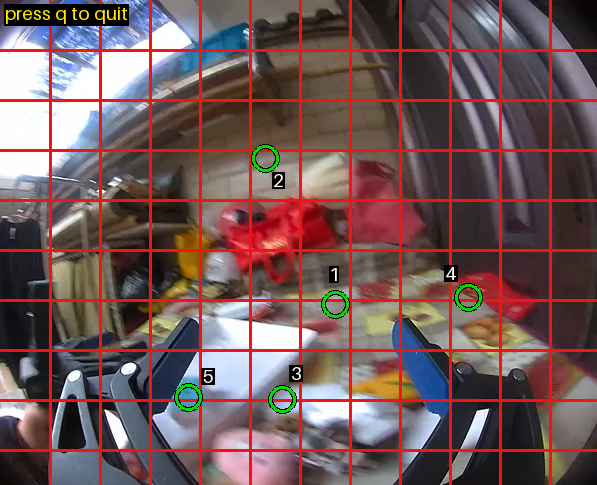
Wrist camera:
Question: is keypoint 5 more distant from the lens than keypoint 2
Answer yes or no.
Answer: no

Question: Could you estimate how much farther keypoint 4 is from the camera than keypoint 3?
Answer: 18.3cm

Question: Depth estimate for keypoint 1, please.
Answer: 57.9cm

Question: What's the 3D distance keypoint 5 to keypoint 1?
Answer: 43.4cm

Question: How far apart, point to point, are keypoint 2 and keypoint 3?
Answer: 117.3cm

